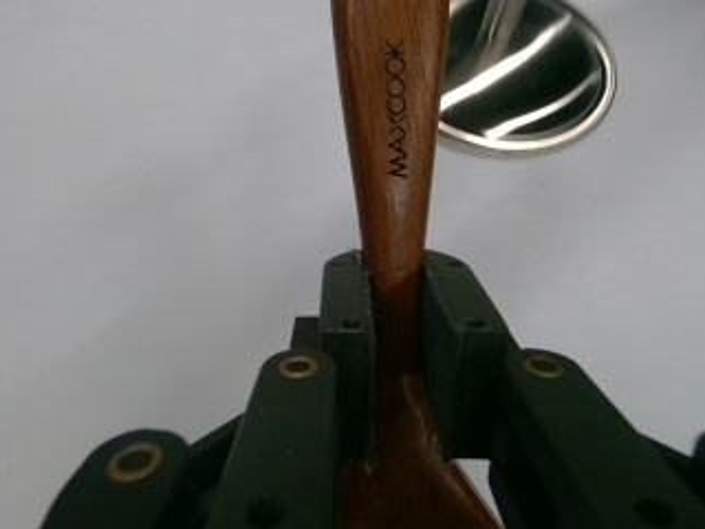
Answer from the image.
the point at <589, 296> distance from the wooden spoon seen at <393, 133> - 7 in
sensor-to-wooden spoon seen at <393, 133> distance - 3 in
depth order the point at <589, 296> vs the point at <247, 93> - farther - the point at <247, 93>
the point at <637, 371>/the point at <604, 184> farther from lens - the point at <604, 184>
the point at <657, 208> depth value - 10 in
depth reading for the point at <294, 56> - 11 in
